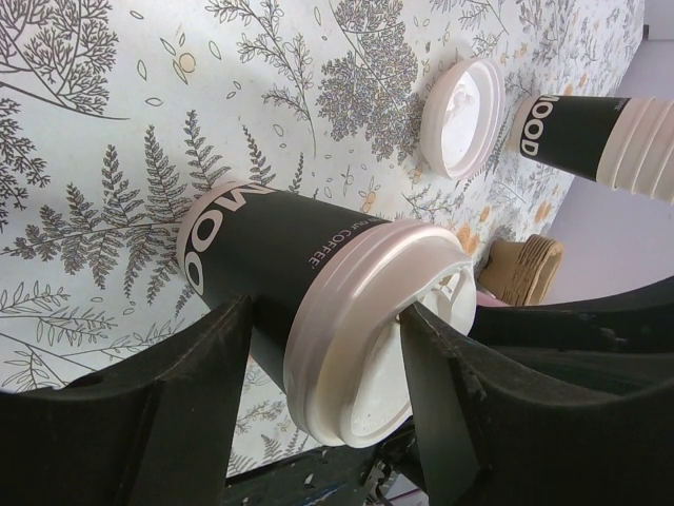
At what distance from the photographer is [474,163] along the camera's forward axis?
0.350 metres

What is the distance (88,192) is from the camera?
160 mm

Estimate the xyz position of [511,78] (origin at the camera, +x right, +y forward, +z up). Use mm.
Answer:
(175, 393, 171)

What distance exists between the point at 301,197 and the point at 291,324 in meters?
0.073

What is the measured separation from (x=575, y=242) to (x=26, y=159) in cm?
83.2

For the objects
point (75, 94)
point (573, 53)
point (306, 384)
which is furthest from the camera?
point (573, 53)

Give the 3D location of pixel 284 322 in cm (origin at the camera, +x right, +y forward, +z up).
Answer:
(-1.4, 13.3, -2.1)

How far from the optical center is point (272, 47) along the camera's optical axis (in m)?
0.194

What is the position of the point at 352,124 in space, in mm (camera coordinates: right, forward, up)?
(15, 255, 82)

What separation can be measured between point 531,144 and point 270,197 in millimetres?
357

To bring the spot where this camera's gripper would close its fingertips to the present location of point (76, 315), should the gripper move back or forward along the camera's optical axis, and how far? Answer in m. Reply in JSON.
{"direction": "forward", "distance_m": 0.026}

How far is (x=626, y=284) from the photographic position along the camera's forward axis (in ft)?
2.308

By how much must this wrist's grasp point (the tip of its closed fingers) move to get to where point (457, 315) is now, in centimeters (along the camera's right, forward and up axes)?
(5.3, 1.7, -0.6)

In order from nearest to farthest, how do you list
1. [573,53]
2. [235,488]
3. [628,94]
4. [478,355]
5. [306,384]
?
[478,355] < [306,384] < [235,488] < [573,53] < [628,94]

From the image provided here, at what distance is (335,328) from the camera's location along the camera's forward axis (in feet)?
0.393

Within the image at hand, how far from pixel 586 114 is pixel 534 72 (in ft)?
0.243

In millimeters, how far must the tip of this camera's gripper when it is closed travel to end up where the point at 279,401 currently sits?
193

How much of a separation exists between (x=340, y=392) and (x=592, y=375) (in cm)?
10.0

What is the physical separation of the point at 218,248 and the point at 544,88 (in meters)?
0.460

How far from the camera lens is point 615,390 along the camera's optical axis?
15.3cm

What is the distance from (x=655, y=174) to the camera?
35.9cm

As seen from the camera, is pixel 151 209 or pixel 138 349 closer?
pixel 151 209

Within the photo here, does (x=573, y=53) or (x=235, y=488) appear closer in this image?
(x=235, y=488)

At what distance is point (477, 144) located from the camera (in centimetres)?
35.2

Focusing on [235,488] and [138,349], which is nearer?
[138,349]

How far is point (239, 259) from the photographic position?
0.518 ft

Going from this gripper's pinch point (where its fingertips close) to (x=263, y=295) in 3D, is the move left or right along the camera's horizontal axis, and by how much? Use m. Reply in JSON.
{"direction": "left", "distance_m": 0.021}
